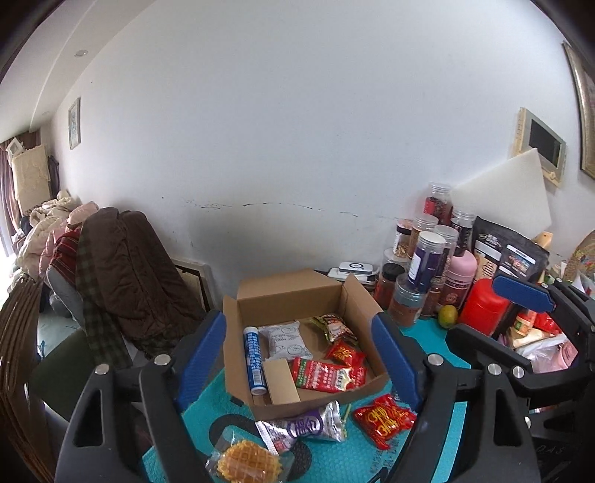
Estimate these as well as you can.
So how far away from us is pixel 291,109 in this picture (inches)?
roughly 21.1 inches
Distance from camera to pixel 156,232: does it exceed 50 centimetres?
yep
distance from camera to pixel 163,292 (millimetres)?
roughly 738 millimetres
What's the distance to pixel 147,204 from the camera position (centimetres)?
roughly 88.6 centimetres
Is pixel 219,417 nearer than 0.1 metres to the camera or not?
nope
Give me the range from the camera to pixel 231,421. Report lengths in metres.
roughly 0.288 metres
